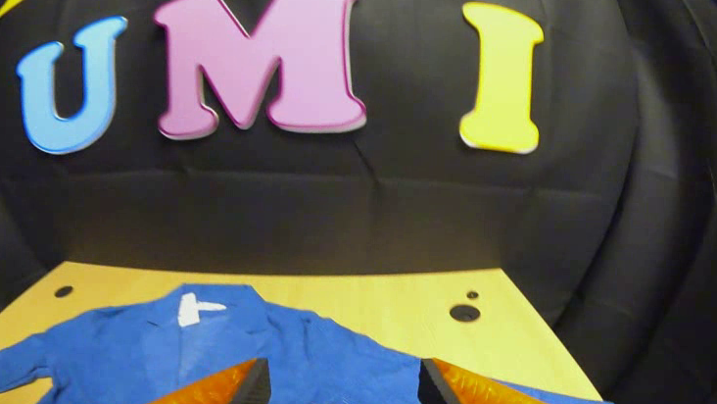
What's the distance from my viewpoint to the spot at pixel [577, 294]? Report lengths in meters.
Answer: Around 0.713 metres.
The spot at pixel [397, 339] is how far from the camera? Report lengths in meters.
Answer: Around 0.430 metres.
Say whether the spot at pixel [564, 372] is located less than 0.14 metres from the camera that shot this.
Answer: No.
Say how far the spot at pixel [216, 218] is from the spot at pixel [577, 294]. Report lengths in meters.
Answer: Around 0.960 metres.
Which one's further back, the spot at pixel [275, 96] or the spot at pixel [293, 291]?
Answer: The spot at pixel [293, 291].
Looking at this photo, what's the depth of the spot at pixel [216, 218]? Report lengths in meters.
Answer: Around 0.551 metres.
Where along the depth axis is the spot at pixel [414, 291], counting from the camera? Report lengths in meters.
Answer: Around 0.569 metres.
